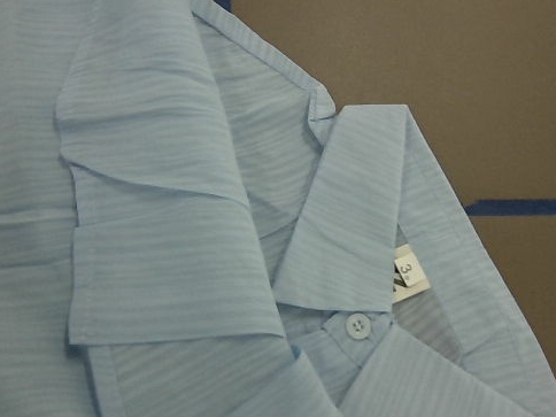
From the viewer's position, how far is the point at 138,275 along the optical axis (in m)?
0.25

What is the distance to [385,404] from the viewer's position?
0.25 metres

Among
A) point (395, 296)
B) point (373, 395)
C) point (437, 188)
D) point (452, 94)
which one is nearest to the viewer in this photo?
point (373, 395)

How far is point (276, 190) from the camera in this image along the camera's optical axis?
0.28 m

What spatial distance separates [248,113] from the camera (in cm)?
29.9

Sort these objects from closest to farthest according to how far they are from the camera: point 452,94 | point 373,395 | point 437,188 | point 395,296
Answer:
point 373,395
point 395,296
point 437,188
point 452,94

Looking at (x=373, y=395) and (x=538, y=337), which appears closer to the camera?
(x=373, y=395)

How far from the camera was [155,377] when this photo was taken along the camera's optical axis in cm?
23.8

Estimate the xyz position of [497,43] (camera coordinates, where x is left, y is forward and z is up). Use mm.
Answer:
(-145, 340, 109)

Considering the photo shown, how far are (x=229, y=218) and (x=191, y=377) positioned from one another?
0.08 metres

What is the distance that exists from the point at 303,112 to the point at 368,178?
0.178 ft

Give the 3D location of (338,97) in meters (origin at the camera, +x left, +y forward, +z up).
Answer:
(-0.036, 0.310, 0.066)

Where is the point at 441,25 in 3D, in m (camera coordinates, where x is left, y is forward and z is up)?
(-0.107, 0.340, 0.120)

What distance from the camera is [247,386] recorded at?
0.794 ft

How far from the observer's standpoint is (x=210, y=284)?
0.25 metres

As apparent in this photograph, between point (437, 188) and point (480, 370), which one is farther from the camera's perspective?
point (437, 188)

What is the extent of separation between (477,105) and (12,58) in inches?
10.58

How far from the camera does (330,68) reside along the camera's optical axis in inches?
12.47

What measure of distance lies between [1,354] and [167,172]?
10.9 cm

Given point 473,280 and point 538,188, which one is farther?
point 538,188

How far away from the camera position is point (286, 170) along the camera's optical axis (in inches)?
11.38

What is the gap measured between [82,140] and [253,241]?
105mm

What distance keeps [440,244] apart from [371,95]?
98mm
